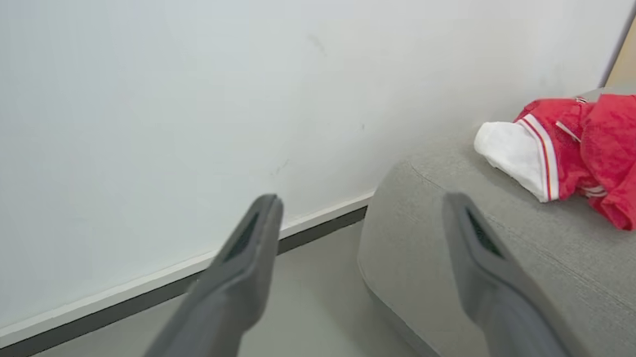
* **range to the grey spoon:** no grey spoon in this image
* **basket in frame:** no
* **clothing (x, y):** x=615, y=156
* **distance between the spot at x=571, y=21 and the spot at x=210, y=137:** 106.6 centimetres
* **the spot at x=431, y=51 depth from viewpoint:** 80.7 centimetres
